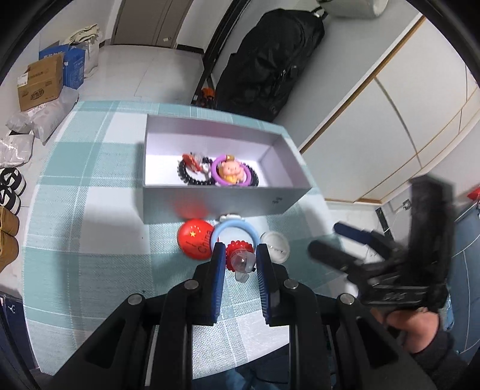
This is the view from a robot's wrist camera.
Quick one: the red disc near x=194, y=236 or the black bag near x=257, y=80, which is farther out from the camera?
1: the black bag
2: the red disc
Answer: 1
What's the actual width across the red disc near x=194, y=236?
1: 32 mm
2: 16 mm
Answer: 1
Report the point-to-point distance between the teal-and-white checked cloth near x=90, y=251 and the grey box near x=169, y=201.
1: 47 mm
2: 66 mm
3: 93 mm
4: 131 mm
Answer: 3
